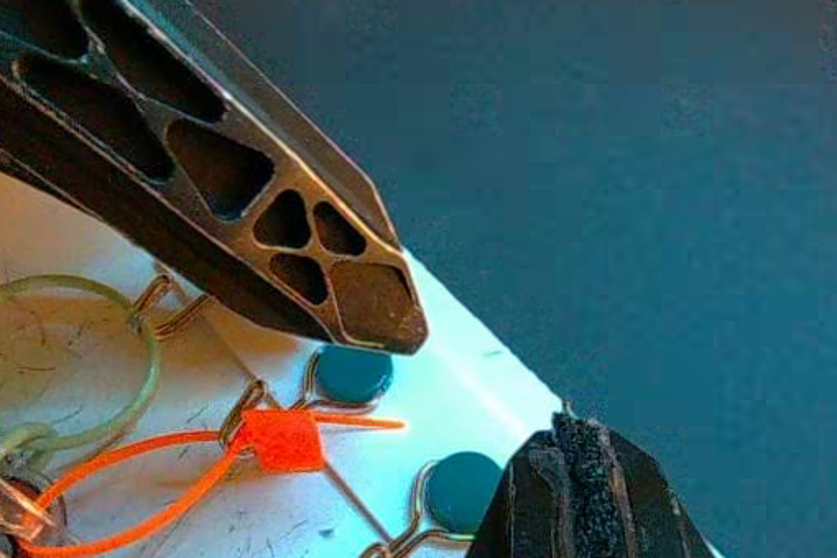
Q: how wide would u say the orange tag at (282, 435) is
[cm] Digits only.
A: 2.0
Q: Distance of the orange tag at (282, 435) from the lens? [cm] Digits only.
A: 16.7
